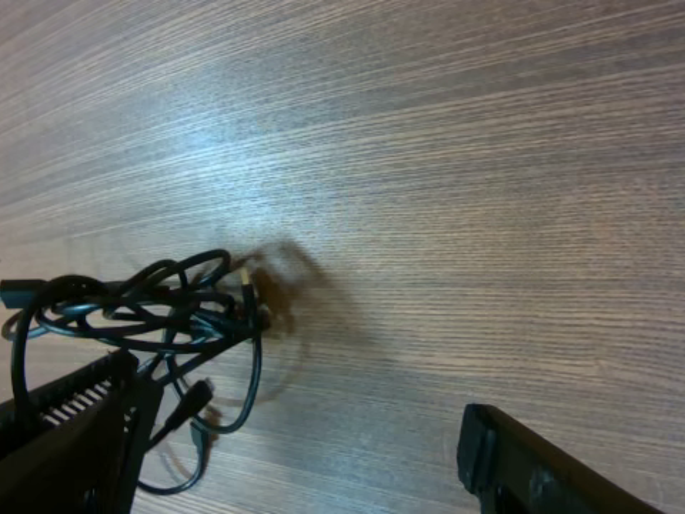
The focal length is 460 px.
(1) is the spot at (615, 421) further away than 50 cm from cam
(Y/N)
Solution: N
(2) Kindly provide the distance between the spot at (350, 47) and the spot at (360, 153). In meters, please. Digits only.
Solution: 0.060
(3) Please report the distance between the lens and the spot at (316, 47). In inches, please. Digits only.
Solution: 10.8
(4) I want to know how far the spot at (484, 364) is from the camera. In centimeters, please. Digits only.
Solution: 26.4
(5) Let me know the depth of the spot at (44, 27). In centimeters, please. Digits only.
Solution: 36.6
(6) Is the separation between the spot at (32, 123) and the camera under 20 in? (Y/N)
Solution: Y
